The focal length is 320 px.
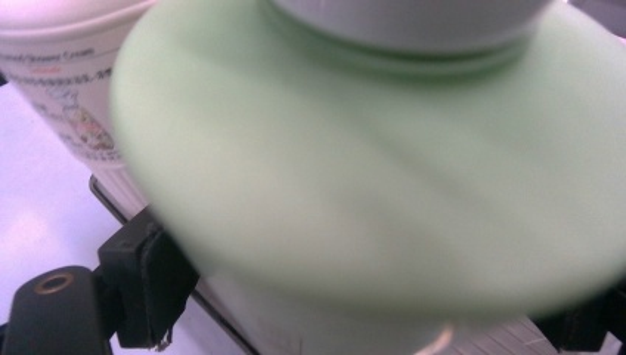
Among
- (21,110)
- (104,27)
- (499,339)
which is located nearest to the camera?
(104,27)

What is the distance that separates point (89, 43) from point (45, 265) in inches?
7.87

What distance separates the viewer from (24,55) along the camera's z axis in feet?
0.27

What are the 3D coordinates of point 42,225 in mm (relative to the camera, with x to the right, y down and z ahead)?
(-196, 35, 231)

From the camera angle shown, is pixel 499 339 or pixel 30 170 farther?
pixel 30 170

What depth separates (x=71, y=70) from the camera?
3.43 inches

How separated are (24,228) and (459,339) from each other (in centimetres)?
30.5

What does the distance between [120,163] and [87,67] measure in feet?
0.11

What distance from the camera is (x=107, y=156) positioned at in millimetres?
106

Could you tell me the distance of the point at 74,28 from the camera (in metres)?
0.08

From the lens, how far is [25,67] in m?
0.09

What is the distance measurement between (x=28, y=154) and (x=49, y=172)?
0.03 m

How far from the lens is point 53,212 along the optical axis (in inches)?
9.34

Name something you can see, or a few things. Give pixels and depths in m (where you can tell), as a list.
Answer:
- green bottle [369,170]
- cream bottle [67,95]: 0.091 m

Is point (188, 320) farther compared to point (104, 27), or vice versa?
point (188, 320)

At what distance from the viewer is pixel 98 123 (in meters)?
0.09

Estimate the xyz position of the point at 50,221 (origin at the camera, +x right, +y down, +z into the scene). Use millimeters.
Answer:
(-191, 32, 233)

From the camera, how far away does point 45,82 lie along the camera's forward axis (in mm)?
88
